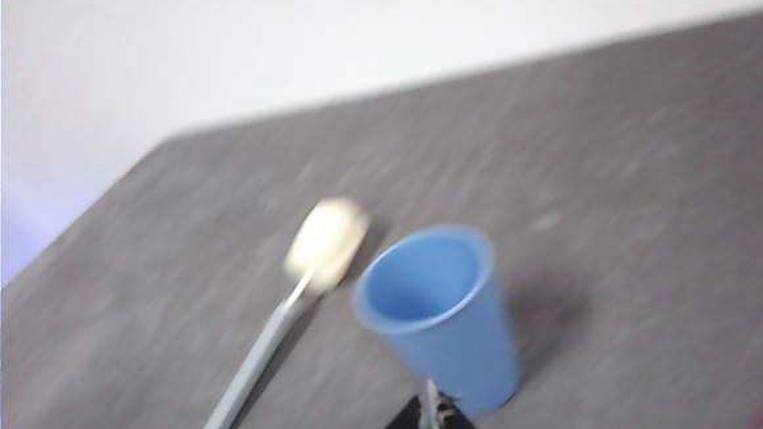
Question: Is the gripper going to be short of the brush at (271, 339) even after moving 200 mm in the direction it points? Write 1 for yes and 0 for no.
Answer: 1

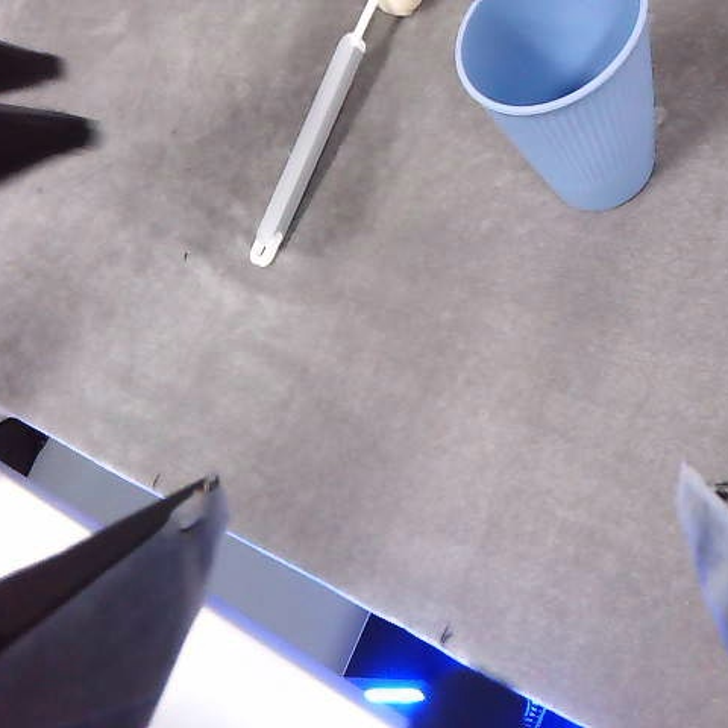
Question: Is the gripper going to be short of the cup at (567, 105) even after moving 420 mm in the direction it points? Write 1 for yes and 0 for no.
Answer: 0

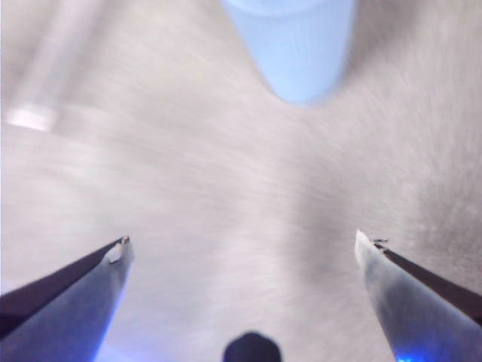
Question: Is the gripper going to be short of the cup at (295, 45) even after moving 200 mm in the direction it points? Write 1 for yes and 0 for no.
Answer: 0

